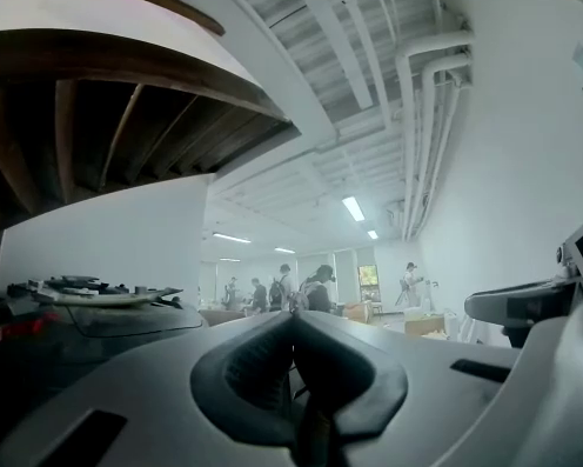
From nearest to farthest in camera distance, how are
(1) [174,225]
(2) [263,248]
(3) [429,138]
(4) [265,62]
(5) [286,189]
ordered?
1. (4) [265,62]
2. (3) [429,138]
3. (1) [174,225]
4. (5) [286,189]
5. (2) [263,248]

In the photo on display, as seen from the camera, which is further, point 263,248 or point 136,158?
point 263,248

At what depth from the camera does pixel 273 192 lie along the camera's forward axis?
9.496 feet

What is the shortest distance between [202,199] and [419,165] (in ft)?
8.939

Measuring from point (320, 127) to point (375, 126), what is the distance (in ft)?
1.641

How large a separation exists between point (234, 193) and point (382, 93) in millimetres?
2480

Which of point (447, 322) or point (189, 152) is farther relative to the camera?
point (447, 322)

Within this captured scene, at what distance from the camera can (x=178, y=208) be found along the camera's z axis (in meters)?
1.744

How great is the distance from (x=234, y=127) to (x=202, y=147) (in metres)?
0.384

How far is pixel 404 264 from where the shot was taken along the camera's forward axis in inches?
180.34

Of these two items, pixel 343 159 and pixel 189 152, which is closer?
pixel 189 152

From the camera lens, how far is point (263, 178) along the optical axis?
2473 millimetres

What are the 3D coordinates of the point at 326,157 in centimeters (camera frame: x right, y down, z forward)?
(44.3, -97.3, 212.3)

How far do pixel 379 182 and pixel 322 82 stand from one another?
205.0 centimetres

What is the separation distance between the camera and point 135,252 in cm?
132.9

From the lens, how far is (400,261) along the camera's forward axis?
4.644m

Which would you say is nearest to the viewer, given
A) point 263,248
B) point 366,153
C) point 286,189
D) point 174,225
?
point 174,225

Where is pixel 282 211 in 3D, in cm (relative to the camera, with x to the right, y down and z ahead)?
(-18.6, -46.9, 369.4)

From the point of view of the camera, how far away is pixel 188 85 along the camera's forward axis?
52.5 cm

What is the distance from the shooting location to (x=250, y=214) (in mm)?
3593

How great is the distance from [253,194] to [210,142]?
1.606 m

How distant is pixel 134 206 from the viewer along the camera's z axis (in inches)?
51.78

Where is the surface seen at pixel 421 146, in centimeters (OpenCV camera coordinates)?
(136.8, -90.0, 149.8)
